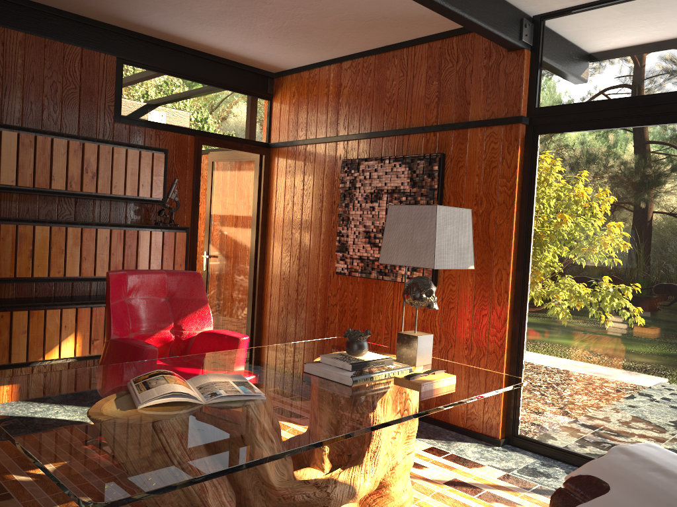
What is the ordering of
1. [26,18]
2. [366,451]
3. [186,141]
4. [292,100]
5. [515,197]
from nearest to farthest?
1. [366,451]
2. [515,197]
3. [26,18]
4. [186,141]
5. [292,100]

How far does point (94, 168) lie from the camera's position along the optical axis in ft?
12.3

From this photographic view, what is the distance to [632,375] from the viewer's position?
3.07 meters

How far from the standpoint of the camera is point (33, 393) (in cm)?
194

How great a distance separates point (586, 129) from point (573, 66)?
381 mm

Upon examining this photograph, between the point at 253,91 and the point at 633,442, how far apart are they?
3782 mm

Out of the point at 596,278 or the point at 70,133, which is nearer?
the point at 596,278

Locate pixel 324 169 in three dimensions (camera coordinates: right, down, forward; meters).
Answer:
(-0.11, -0.67, 4.64)

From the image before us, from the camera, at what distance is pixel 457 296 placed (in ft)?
12.3

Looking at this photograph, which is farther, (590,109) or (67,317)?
(67,317)

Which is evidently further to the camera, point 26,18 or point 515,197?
point 26,18

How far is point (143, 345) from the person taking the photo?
106 inches

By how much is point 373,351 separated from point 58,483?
72.1 inches

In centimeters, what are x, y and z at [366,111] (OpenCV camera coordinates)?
(21, -105, 433)

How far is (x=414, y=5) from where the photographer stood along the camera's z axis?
3429mm

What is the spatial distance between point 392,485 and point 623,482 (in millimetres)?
1005

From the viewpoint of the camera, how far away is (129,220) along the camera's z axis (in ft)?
14.0

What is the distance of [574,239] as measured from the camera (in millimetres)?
3304

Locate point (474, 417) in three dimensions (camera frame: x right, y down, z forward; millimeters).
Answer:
(845, 1022, 3647)

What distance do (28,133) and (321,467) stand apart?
2.62 meters

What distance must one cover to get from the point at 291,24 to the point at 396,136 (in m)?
1.03

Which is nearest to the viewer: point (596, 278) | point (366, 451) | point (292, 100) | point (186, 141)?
point (366, 451)

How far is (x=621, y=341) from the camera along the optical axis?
3.11 m
